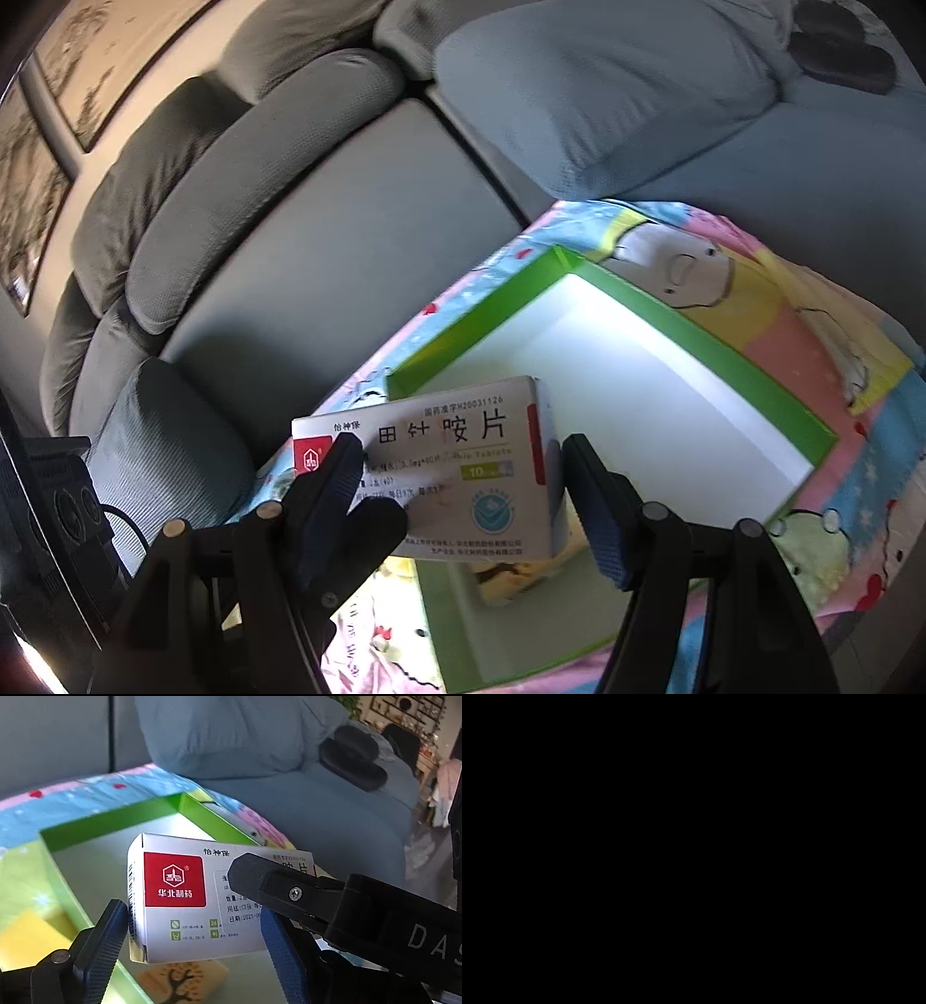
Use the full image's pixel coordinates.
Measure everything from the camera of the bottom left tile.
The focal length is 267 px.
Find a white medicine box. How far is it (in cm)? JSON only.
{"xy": [194, 907], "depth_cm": 10.4}
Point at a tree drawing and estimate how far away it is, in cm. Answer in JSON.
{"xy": [186, 985], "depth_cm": 17.7}
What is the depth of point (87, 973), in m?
0.068
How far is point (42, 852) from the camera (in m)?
0.219
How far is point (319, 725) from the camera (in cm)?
96.7
